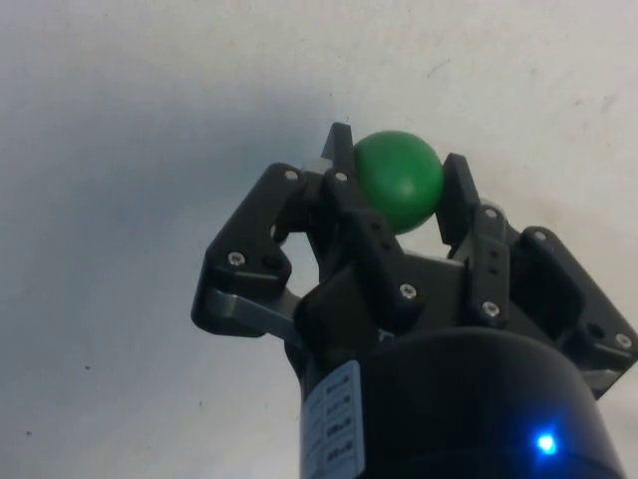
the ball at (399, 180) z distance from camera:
202 mm
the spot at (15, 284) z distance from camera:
382 mm
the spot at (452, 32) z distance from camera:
307 mm
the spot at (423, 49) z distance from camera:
311 mm
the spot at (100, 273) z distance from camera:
381 mm
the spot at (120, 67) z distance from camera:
308 mm
